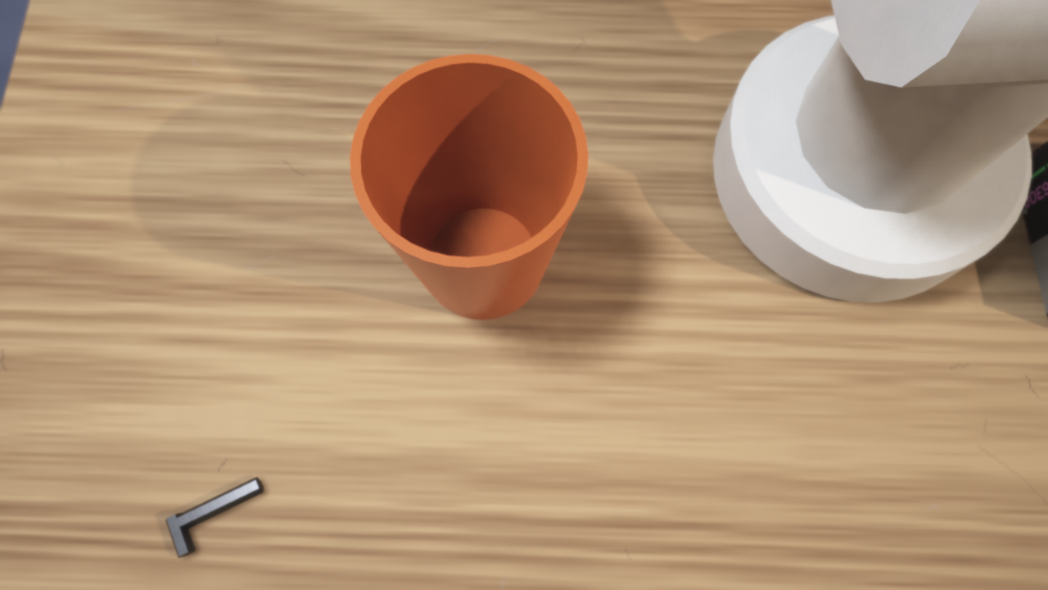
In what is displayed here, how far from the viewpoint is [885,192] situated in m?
0.255

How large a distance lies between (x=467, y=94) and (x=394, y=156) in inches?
1.18

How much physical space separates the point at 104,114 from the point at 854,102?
0.946ft

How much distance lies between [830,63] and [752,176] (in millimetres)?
45

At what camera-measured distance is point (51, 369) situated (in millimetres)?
285

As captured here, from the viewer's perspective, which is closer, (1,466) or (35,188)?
(1,466)

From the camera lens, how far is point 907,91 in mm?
214

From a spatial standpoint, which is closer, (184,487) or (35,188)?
(184,487)

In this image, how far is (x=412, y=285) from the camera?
0.296 meters

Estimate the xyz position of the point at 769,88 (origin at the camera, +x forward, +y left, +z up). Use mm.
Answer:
(283, -90, 76)

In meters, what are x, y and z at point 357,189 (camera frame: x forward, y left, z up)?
(0.214, 0.047, 0.029)

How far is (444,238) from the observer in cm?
29.7

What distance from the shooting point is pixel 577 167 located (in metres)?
0.217

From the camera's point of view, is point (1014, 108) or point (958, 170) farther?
point (958, 170)

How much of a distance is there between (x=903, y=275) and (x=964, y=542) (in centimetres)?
9.5

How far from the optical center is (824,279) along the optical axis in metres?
0.278

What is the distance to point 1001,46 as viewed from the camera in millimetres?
159

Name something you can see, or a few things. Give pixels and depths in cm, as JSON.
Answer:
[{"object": "hex key", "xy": [207, 512], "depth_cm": 26.4}]
